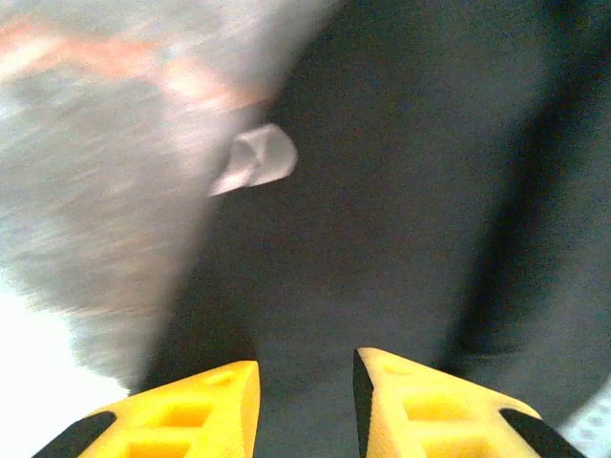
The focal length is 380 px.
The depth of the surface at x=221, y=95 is eight centimetres.
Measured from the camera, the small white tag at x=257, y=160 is nine centimetres away.
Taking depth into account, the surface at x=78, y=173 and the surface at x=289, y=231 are five centimetres apart.
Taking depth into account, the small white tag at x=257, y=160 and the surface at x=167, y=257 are three centimetres apart.
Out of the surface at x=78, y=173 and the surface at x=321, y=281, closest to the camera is the surface at x=78, y=173.
